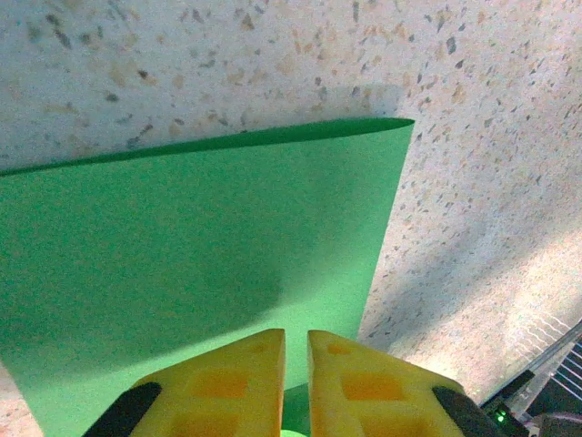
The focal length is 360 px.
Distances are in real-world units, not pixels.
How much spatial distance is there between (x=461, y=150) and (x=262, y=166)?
0.262 ft

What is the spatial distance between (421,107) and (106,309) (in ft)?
0.31

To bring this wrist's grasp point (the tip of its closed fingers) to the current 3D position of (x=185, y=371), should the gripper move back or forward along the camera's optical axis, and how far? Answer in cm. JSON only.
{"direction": "back", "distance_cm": 2.6}

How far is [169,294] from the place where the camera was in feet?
0.26

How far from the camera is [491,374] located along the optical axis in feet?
1.14

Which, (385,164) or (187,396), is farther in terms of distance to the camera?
(385,164)

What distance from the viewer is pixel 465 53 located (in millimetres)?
98

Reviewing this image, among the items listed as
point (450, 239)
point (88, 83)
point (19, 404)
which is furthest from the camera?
point (450, 239)

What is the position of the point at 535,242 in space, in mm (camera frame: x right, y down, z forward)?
(151, 15, 217)

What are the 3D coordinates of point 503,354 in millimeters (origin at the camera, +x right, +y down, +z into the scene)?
(200, 129, 330)

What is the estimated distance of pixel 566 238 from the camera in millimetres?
253

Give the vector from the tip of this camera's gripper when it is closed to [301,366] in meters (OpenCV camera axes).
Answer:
(0.003, 0.020, 0.035)

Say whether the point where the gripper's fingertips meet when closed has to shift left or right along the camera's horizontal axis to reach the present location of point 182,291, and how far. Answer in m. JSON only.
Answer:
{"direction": "left", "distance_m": 0.026}

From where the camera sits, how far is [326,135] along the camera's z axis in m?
0.08

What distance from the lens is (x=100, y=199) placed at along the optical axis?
6.2cm

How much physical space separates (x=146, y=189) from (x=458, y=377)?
0.30 m

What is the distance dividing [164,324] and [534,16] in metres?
0.14

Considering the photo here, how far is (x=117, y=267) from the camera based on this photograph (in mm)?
71

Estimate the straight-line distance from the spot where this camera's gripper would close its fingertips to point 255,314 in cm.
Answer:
1.5

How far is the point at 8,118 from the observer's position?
51mm

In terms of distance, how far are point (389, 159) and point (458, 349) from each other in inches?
7.74

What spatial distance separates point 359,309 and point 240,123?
86 millimetres

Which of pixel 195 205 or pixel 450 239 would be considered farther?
pixel 450 239

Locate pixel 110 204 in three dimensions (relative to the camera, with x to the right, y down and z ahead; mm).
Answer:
(-32, -2, 63)

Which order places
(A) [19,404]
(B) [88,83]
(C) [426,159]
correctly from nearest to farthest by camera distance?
(B) [88,83] < (A) [19,404] < (C) [426,159]

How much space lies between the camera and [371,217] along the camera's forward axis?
4.13 inches
